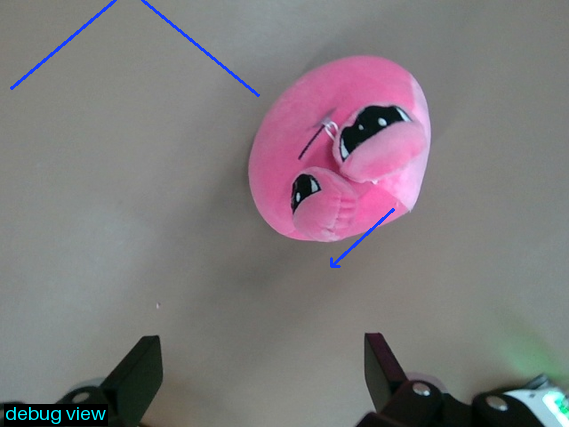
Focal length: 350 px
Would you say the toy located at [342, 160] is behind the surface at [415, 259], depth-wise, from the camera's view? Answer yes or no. No
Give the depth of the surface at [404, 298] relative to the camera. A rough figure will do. 49cm
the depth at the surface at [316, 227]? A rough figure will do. 24cm
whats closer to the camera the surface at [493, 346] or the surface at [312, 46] The surface at [312, 46]
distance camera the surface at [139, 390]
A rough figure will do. 13cm
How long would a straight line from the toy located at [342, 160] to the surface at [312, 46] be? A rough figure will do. 18cm
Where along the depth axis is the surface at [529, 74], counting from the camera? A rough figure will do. 37cm
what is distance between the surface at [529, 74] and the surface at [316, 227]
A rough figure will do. 32cm
